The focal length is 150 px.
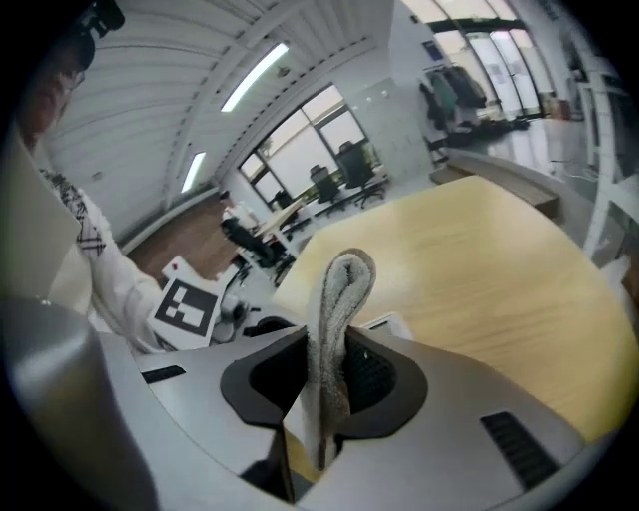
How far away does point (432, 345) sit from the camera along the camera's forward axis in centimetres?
12.5

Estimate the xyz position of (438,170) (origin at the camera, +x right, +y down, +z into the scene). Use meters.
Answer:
(1.969, -1.479, 2.088)

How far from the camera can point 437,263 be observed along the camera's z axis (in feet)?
0.654

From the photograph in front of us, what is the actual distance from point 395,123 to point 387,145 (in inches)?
16.36

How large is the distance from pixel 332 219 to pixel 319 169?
1.190 m

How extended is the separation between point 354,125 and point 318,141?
3.029ft

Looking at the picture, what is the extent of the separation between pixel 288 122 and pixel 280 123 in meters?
0.197

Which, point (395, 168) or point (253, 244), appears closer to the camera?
point (253, 244)

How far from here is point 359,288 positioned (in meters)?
0.098

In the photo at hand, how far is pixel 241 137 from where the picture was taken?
3.036 m

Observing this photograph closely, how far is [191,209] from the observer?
3278mm

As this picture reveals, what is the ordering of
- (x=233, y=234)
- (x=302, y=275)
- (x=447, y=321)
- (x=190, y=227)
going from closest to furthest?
(x=447, y=321)
(x=302, y=275)
(x=233, y=234)
(x=190, y=227)

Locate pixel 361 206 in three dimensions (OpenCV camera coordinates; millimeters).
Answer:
(632, -861, 2593)

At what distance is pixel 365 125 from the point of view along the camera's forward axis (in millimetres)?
2124

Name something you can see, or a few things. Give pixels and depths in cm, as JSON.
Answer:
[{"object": "cloth", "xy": [339, 288], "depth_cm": 9.8}]

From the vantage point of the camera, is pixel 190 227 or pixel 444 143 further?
pixel 190 227

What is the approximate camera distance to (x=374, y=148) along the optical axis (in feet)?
7.725

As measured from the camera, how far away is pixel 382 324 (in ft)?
0.512
